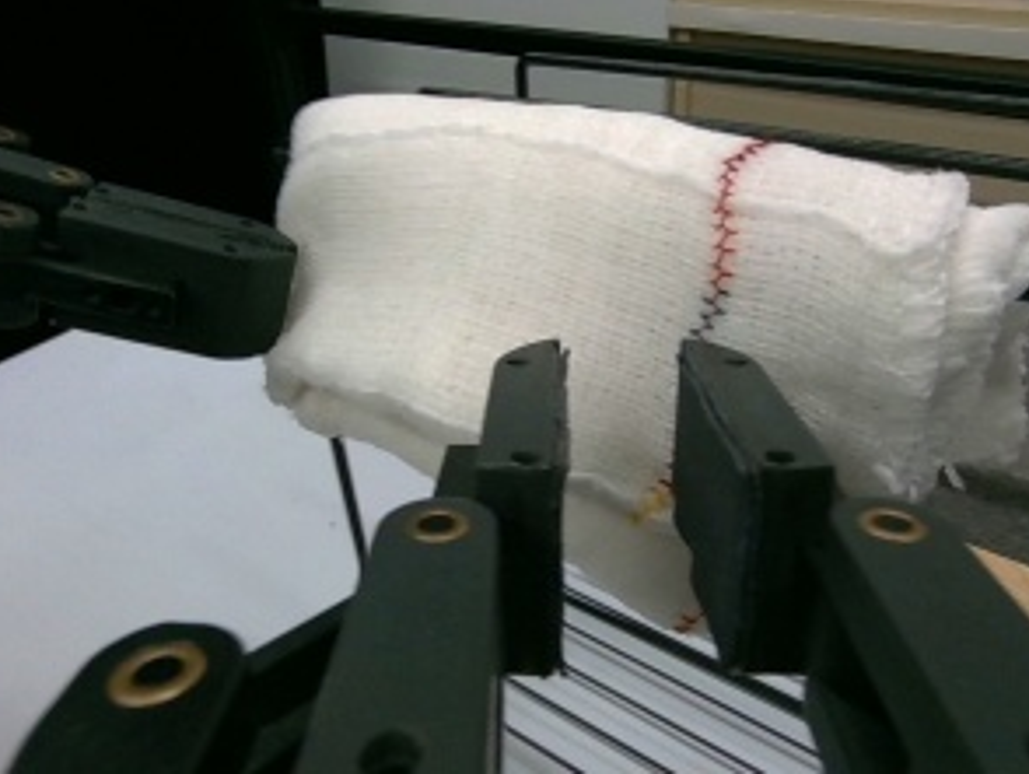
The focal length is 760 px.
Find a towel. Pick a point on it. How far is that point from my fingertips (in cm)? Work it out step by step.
Where the fingertips would meet: pixel (614, 397), depth ≈ 11.2 cm
Towel: pixel (502, 225), depth ≈ 14.7 cm
Ahead = object depth - fingertip depth = 14.7 - 11.2 = 3.5 cm
Right of the fingertips ≈ -1.9 cm
Down from the fingertips ≈ -3.1 cm
Distance = sqrt(ahead^2 + right^2 + down^2) = sqrt(3.5^2 + (-1.9)^2 + (-3.1)^2) = 5.0 cm
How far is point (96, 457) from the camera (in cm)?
48.8
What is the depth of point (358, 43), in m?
1.718
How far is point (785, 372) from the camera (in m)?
0.110
